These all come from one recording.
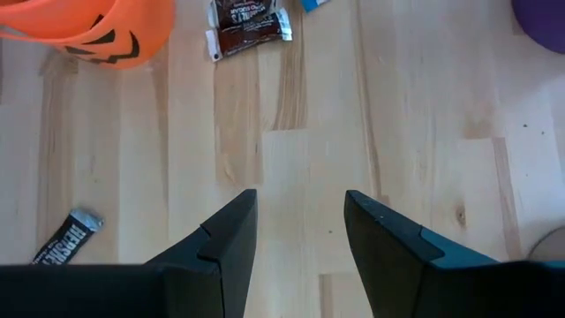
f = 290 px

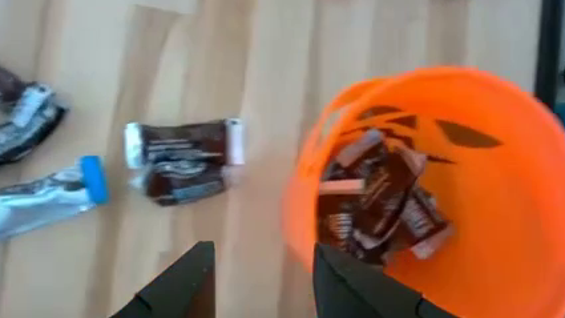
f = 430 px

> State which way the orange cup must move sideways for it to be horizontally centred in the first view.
right
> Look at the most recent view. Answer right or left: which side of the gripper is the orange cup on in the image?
right
